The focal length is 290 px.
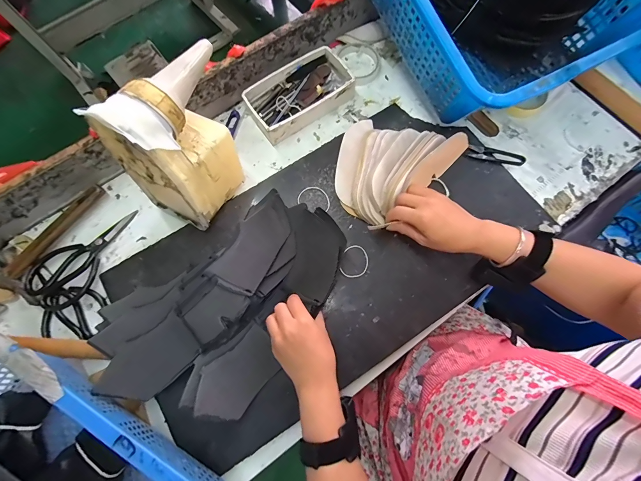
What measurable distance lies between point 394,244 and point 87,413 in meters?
0.427

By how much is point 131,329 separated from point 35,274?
0.208 metres

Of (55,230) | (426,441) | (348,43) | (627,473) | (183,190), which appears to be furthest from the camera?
(348,43)

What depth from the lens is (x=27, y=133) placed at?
4.431 ft

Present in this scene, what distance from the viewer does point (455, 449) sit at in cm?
22.1

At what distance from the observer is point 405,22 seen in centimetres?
45.8

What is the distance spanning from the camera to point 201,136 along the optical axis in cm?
40.9

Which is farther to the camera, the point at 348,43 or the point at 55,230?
the point at 348,43

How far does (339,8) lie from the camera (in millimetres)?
538

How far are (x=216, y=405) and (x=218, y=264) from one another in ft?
0.596

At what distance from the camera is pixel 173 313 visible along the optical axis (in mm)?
403

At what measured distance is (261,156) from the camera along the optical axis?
1.766 feet

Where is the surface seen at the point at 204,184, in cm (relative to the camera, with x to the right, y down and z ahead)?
(-16.7, -8.0, 42.5)

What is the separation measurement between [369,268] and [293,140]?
0.906ft

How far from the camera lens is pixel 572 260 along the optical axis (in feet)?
1.183

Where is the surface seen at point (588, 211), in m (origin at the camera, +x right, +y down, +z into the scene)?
(0.450, -0.048, 0.494)

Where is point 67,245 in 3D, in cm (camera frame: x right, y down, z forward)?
(-42.6, 0.9, 49.8)

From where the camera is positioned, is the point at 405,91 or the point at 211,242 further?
the point at 405,91

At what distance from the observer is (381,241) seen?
0.470 m

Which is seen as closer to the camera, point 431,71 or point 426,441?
point 426,441

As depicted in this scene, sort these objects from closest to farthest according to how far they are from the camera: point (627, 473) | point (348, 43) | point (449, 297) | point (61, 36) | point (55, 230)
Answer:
point (627, 473), point (449, 297), point (55, 230), point (348, 43), point (61, 36)

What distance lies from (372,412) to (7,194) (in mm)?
648

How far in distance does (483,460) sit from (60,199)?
687mm
